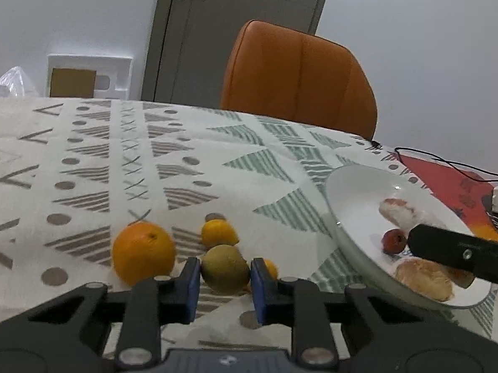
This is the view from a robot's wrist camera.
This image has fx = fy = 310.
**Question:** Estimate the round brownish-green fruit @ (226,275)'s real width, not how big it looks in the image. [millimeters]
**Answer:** approx. 21mm

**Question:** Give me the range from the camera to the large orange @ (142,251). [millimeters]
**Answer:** approx. 176mm

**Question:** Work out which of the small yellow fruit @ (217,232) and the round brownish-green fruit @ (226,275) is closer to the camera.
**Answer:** the round brownish-green fruit

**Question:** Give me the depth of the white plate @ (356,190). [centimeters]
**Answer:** approx. 32.0cm

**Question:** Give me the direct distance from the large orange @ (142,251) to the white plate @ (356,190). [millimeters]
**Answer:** approx. 241mm

